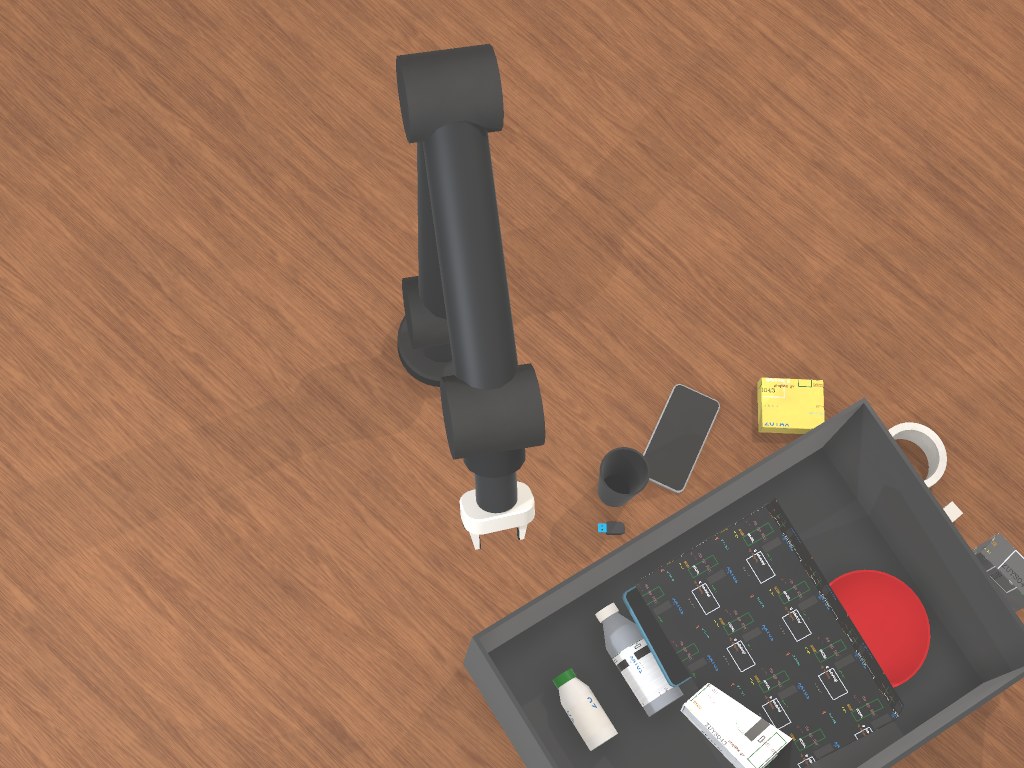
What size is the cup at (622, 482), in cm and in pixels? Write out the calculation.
Physical size ~ 7.9 cm
Opposite edges: (620, 505), (627, 447)
Size in the image = sqrt((627 - 620)**2 + (505 - 447)**2) = 58 px
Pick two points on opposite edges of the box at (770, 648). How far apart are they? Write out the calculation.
Physical size ~ 30.3 cm
Opposite edges: (703, 540), (834, 750)
Size in the image = sqrt((834 - 703)**2 + (750 - 540)**2) = 248 px
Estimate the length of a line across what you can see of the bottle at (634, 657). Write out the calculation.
Physical size ~ 15.2 cm
Opposite edges: (602, 609), (666, 705)
Size in the image = sqrt((666 - 602)**2 + (705 - 609)**2) = 115 px
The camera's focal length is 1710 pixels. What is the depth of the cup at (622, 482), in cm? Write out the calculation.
Depth = focal length * physical size / size in the image = 1710 * 7.9 / 58 = 232.9 cm
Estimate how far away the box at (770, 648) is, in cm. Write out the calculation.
Depth = focal length * physical size / size in the image = 1710 * 30.3 / 248 = 208.9 cm
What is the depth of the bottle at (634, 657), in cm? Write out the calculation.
Depth = focal length * physical size / size in the image = 1710 * 15.2 / 115 = 226.0 cm
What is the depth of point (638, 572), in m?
2.354
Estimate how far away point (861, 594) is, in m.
2.360
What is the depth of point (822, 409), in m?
2.421
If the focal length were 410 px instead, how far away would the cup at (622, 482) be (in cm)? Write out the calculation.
Depth = focal length * physical size / size in the image = 410 * 7.9 / 58 = 55.8 cm
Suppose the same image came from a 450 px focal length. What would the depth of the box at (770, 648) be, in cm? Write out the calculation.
Depth = focal length * physical size / size in the image = 450 * 30.3 / 248 = 55.0 cm
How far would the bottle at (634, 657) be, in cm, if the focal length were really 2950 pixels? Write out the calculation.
Depth = focal length * physical size / size in the image = 2950 * 15.2 / 115 = 389.9 cm
